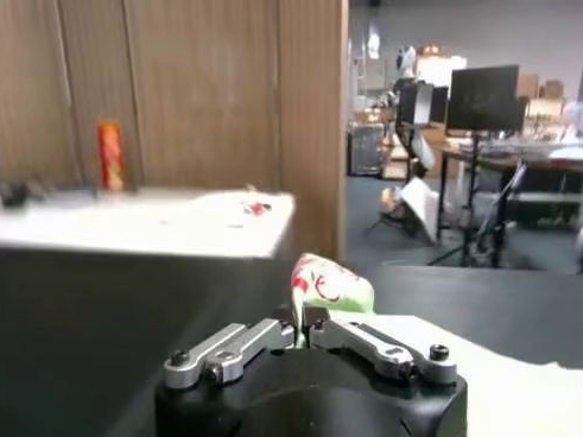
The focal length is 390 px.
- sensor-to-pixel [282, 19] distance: 127 centimeters.
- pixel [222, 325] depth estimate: 42 centimeters.
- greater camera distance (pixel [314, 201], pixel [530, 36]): Pixel [530, 36].
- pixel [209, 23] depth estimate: 126 centimeters.
